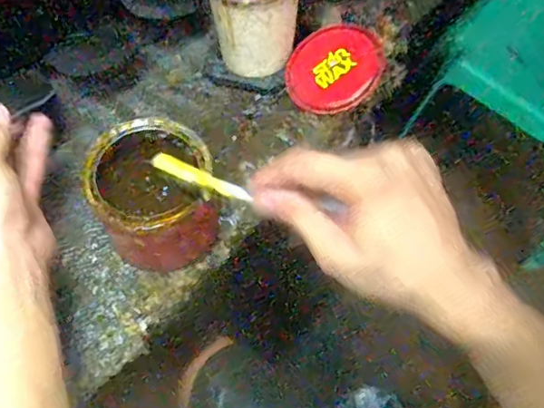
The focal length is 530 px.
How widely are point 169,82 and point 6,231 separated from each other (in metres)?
0.302

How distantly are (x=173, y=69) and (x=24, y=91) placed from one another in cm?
16.1

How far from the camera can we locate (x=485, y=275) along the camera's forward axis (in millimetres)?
330

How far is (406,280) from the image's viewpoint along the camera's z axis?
309 mm

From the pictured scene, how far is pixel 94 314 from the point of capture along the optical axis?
1.497ft

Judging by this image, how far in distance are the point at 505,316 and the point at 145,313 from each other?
292 millimetres

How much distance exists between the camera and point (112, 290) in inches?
18.54

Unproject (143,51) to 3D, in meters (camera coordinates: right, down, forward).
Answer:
(-0.142, -0.165, 0.600)

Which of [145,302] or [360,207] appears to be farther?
[145,302]

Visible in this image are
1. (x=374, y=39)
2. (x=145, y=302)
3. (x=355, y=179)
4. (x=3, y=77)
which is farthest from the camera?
(x=374, y=39)

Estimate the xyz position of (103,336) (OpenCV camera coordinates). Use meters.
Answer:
(-0.148, 0.117, 0.447)

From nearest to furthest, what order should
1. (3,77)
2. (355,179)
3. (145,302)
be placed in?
(355,179), (145,302), (3,77)

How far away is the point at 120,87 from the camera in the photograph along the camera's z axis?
0.586 meters

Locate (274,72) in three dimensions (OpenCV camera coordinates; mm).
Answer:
(1, -134, 577)

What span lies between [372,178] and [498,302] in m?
0.111

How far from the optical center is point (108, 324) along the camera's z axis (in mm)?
454

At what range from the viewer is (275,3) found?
52.3 cm

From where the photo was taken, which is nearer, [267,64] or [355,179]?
[355,179]

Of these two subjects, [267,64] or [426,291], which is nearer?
[426,291]

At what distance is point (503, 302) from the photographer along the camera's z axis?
0.327 metres

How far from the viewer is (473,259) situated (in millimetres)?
330

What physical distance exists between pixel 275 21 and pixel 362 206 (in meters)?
0.291

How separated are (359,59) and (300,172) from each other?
0.920ft
